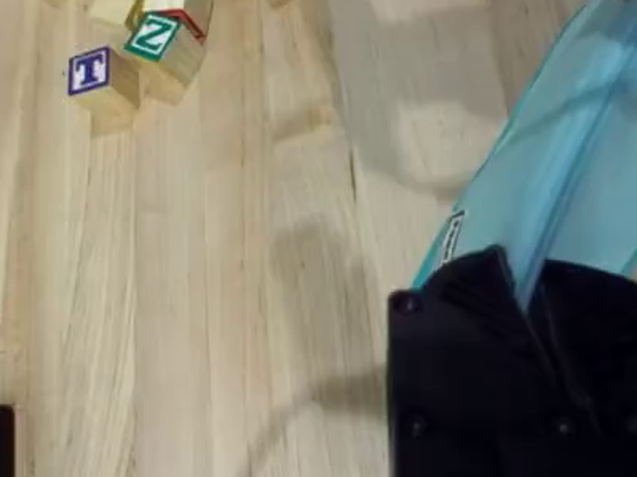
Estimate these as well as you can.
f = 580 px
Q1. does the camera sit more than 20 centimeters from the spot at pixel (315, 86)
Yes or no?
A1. yes

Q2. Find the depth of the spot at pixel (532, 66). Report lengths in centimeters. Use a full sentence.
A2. From the lens, the spot at pixel (532, 66) is about 32 centimeters away.

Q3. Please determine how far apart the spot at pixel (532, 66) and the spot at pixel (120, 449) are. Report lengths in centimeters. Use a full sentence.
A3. A straight line from the spot at pixel (532, 66) to the spot at pixel (120, 449) would be 31 centimeters long.

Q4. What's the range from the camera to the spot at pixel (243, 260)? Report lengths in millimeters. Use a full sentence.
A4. From where the picture was taken, the spot at pixel (243, 260) is about 336 millimeters away.

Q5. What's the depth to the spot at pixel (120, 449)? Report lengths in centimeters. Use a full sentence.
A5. Measured from the camera, the spot at pixel (120, 449) is 33 centimeters away.

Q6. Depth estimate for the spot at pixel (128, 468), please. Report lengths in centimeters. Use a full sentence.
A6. From the lens, the spot at pixel (128, 468) is about 32 centimeters away.

